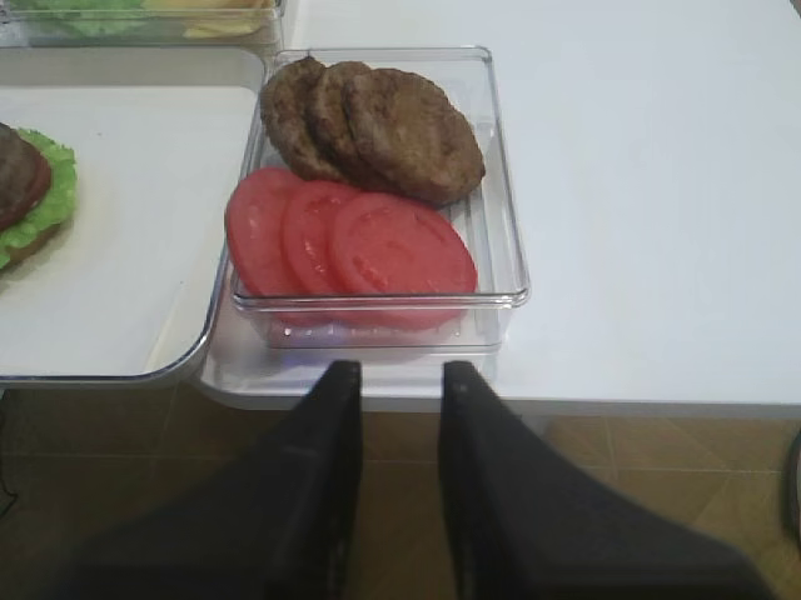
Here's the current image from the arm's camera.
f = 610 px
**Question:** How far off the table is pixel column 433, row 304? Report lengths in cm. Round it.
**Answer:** 5

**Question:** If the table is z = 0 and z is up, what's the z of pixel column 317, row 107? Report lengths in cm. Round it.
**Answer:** 6

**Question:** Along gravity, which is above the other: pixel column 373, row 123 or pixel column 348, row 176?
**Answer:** pixel column 373, row 123

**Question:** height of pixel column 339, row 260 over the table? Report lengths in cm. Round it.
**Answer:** 4

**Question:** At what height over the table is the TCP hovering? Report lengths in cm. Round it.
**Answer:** 16

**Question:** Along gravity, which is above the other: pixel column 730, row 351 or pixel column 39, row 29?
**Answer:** pixel column 39, row 29

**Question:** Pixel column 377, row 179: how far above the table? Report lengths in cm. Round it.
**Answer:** 4

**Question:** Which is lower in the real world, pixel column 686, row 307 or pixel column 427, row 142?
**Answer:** pixel column 686, row 307

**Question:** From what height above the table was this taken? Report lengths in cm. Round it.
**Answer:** 27

